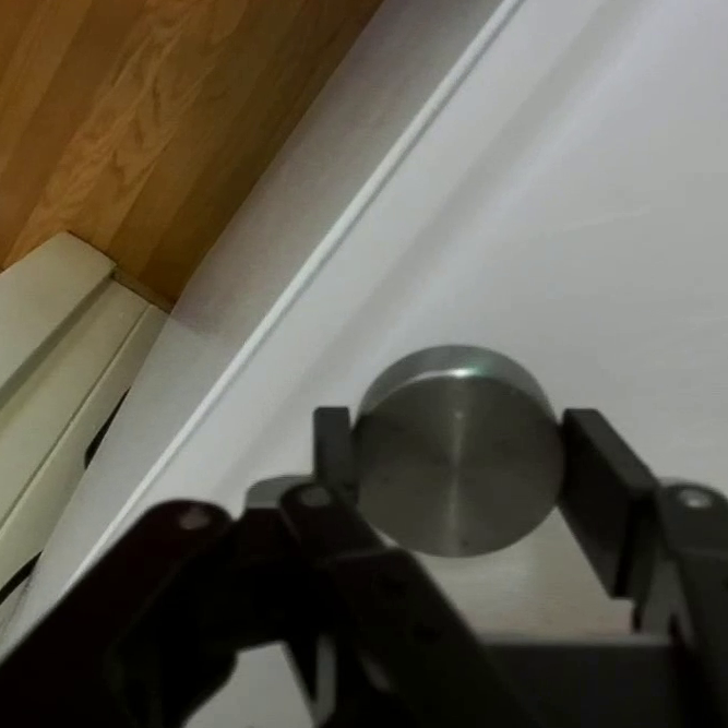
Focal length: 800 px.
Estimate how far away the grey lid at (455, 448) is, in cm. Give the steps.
Physical size ≈ 4.5 cm
Edges: (434, 554), (476, 347)
Apparent size = sqrt((476 - 434)^2 + (554 - 347)^2) = 211 px
Distance = focal length * physical size / apparent size = 800 * 4.5 / 211 = 17.1 cm
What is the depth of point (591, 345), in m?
0.17
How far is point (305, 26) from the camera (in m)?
1.02
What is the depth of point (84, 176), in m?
1.09
